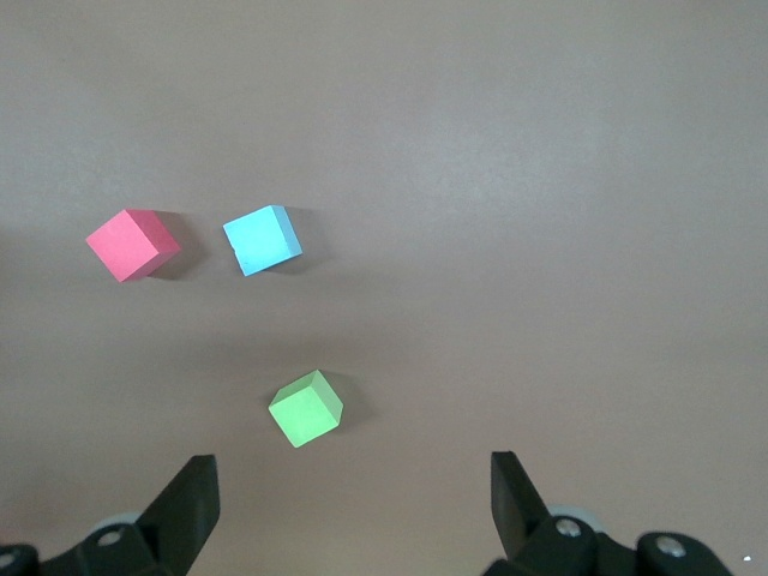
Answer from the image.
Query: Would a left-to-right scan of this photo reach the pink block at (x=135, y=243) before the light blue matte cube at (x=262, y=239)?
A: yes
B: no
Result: A
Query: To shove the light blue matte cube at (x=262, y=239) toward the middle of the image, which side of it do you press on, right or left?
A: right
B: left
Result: B
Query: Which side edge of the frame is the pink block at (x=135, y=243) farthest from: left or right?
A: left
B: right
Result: B
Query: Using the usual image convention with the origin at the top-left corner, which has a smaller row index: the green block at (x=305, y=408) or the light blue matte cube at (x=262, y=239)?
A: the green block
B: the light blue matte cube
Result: B
